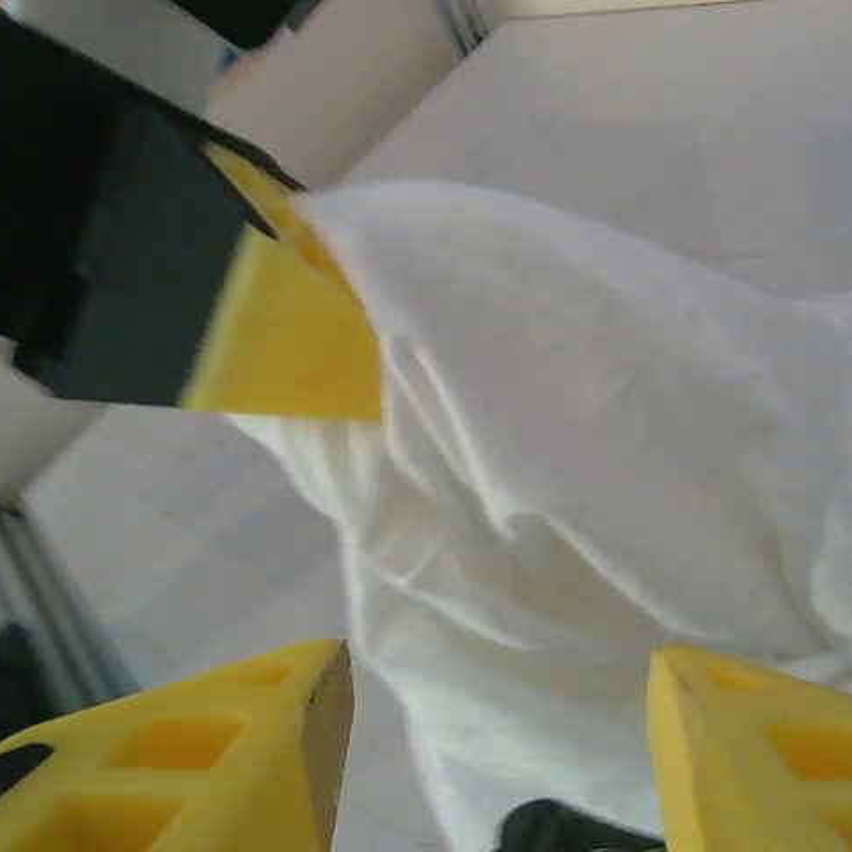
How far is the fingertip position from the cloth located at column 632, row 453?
0.073 m

